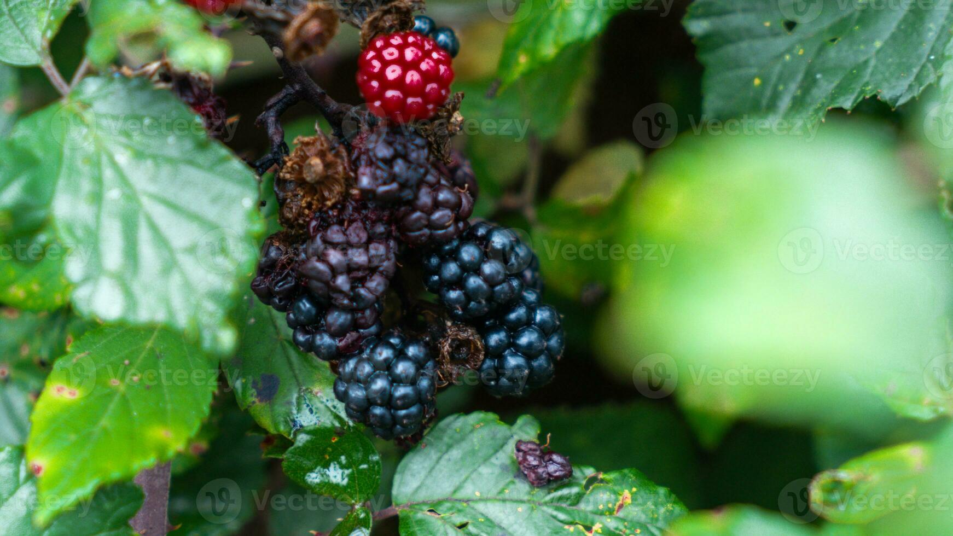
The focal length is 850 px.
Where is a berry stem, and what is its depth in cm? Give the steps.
Location: (306, 84)
Opposite edges: (261, 33), (341, 122)
Size in the image = sqrt((341 - 261)^2 + (122 - 33)^2) = 120 px
Physical size: about 2.2 cm
Depth = focal length * physical size / size in the image = 850 * 2.2 / 120 = 15.6 cm
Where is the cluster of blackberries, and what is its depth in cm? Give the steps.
Location: (366, 264)
Opposite edges: (291, 155), (509, 395)
Size in the image = sqrt((509 - 291)^2 + (395 - 155)^2) = 324 px
Physical size: about 5.8 cm
Depth = focal length * physical size / size in the image = 850 * 5.8 / 324 = 15.2 cm
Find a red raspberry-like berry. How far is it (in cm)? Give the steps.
Location: (404, 76)
Opposite edges: (358, 70), (452, 81)
Size in the image = sqrt((452 - 358)^2 + (81 - 70)^2) = 95 px
Physical size: about 1.7 cm
Depth = focal length * physical size / size in the image = 850 * 1.7 / 95 = 15.2 cm
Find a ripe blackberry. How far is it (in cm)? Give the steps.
Location: (477, 271)
Opposite edges: (431, 291), (528, 248)
Size in the image = sqrt((528 - 431)^2 + (291 - 248)^2) = 106 px
Physical size: about 1.9 cm
Depth = focal length * physical size / size in the image = 850 * 1.9 / 106 = 15.2 cm
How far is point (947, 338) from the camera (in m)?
0.17
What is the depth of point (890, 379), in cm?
17.0
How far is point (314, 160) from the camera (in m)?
0.14
